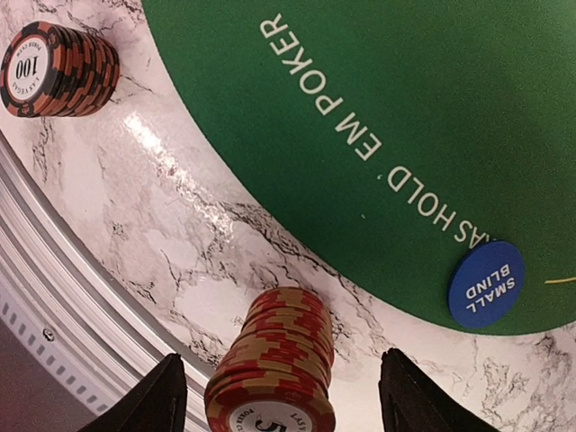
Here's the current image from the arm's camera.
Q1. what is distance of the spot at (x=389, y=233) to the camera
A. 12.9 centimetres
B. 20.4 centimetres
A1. A

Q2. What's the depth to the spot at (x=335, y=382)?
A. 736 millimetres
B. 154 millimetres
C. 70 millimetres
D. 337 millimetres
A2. B

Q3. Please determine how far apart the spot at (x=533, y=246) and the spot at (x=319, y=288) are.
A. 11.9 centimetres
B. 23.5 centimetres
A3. A

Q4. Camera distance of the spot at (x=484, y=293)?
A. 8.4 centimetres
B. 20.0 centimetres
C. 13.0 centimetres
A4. C

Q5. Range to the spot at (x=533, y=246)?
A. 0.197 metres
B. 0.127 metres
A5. B

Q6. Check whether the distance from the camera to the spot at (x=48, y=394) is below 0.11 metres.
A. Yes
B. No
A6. B

